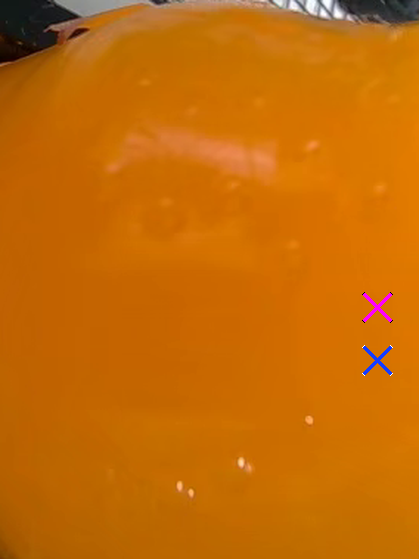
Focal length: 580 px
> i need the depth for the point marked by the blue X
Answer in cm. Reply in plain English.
About 4.7 cm from the camera.
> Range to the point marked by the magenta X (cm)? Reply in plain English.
That's 4.6 cm.
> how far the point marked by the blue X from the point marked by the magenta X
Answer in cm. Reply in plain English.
Around 0.4 cm.
